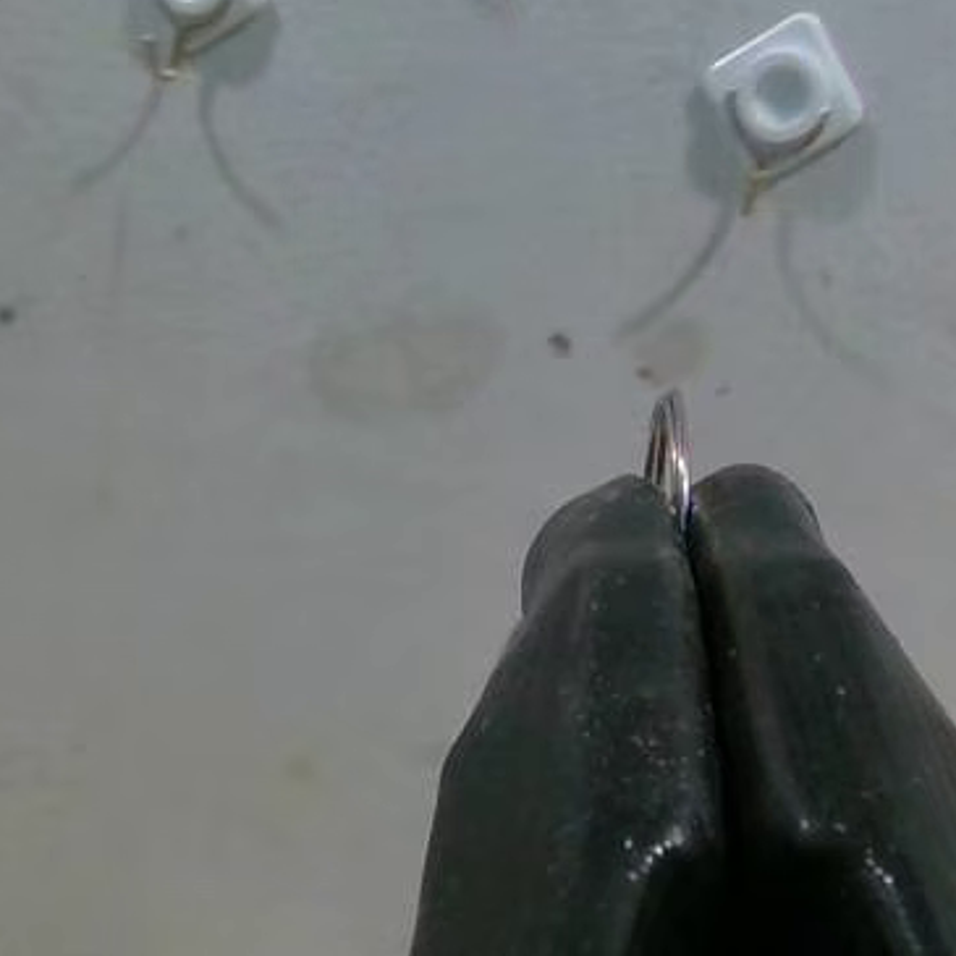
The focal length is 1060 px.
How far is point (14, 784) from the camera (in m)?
0.52
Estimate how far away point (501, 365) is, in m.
0.40
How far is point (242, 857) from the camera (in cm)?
49.4
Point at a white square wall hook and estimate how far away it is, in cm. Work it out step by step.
Pixel: (784, 92)
Endpoints: (753, 41), (822, 153)
Size in pixels = sqrt((822 - 753)^2 + (153 - 41)^2) = 132 px
Physical size: about 4.4 cm
Depth = focal length * physical size / size in pixels = 1060 * 4.4 / 132 = 35.3 cm
